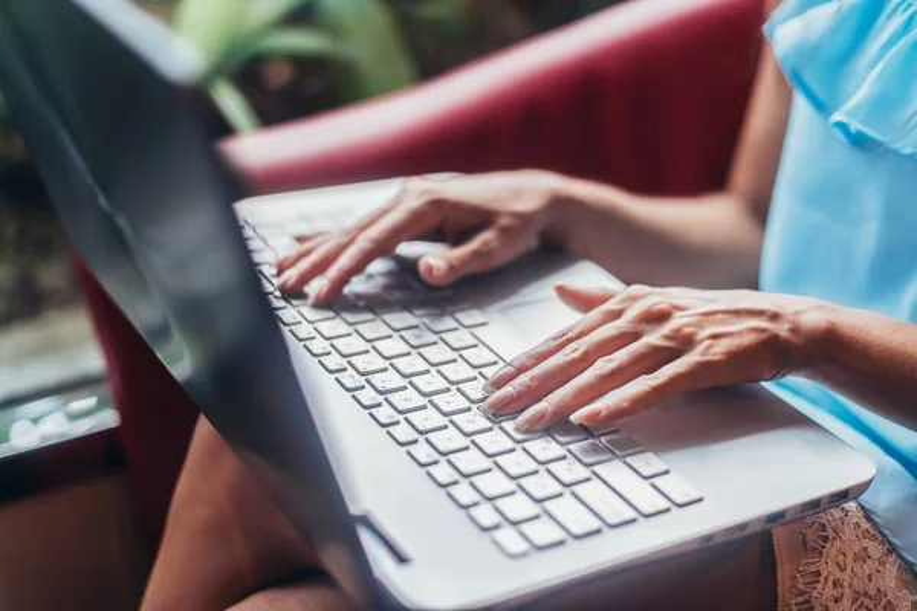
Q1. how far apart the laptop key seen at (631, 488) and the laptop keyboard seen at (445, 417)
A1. 110 mm

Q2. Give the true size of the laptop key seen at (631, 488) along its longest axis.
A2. 39 mm

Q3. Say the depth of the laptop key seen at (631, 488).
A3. 786 mm

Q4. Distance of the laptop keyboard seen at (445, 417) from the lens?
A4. 841 mm

